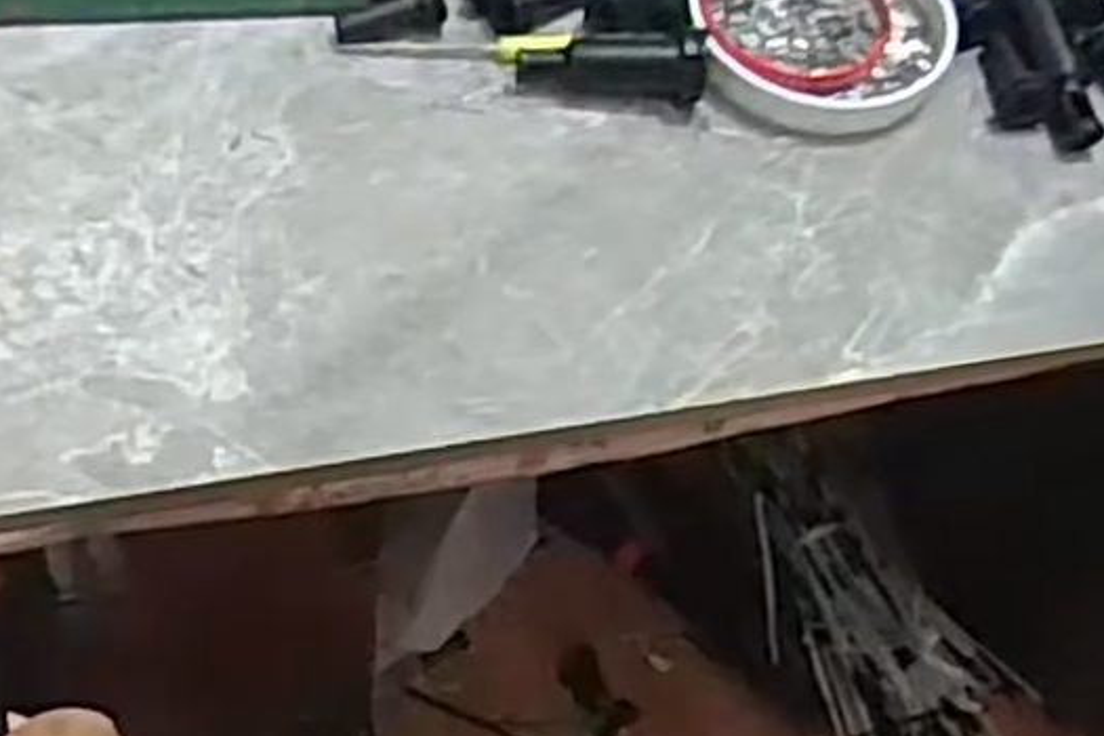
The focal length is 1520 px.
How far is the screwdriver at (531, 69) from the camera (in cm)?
50.3
